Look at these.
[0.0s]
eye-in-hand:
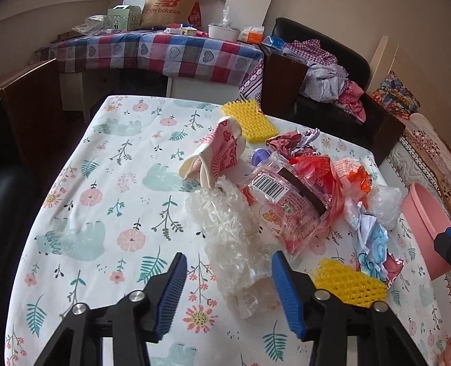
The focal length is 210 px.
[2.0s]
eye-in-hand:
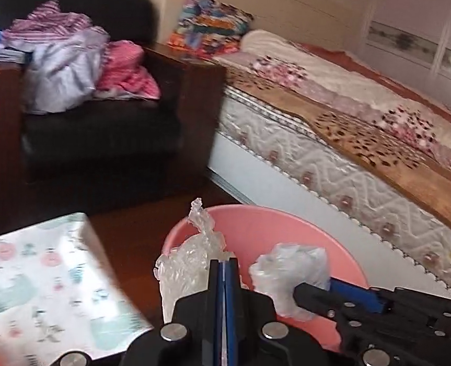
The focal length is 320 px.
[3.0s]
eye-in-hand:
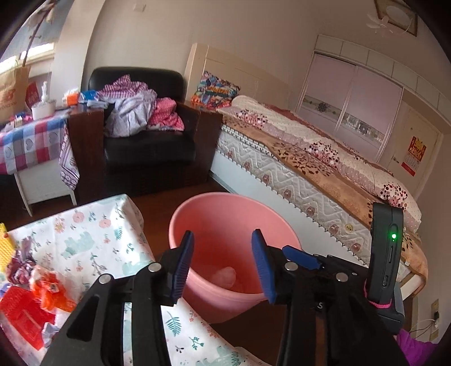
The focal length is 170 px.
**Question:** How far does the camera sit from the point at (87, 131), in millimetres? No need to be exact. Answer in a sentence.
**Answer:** The point at (87, 131) lies at roughly 576 mm from the camera.

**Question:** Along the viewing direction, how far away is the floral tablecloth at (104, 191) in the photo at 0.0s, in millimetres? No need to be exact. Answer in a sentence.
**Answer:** Along the camera's viewing axis, the floral tablecloth at (104, 191) in the photo at 0.0s is 172 mm out.

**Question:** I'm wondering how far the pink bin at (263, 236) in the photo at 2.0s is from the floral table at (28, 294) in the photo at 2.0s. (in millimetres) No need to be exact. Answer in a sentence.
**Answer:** The 3D distance between the floral table at (28, 294) in the photo at 2.0s and the pink bin at (263, 236) in the photo at 2.0s comes to 299 mm.

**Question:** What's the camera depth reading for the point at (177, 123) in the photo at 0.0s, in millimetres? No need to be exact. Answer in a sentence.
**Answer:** The point at (177, 123) in the photo at 0.0s is at a depth of 277 mm.

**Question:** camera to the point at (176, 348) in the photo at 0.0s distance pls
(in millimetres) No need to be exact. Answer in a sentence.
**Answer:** The point at (176, 348) in the photo at 0.0s sits 99 mm from the camera.

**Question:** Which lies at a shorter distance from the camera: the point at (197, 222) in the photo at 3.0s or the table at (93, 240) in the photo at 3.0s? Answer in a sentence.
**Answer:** Between the point at (197, 222) in the photo at 3.0s and the table at (93, 240) in the photo at 3.0s, the lens is nearest to the table at (93, 240) in the photo at 3.0s.

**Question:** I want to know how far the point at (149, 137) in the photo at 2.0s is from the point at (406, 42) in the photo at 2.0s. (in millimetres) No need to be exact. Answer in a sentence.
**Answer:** The point at (149, 137) in the photo at 2.0s and the point at (406, 42) in the photo at 2.0s sit about 2755 mm from each other.

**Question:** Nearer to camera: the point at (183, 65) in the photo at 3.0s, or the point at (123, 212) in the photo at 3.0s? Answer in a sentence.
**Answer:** Depth-wise, of the point at (183, 65) in the photo at 3.0s and the point at (123, 212) in the photo at 3.0s, the nearer is the point at (123, 212) in the photo at 3.0s.

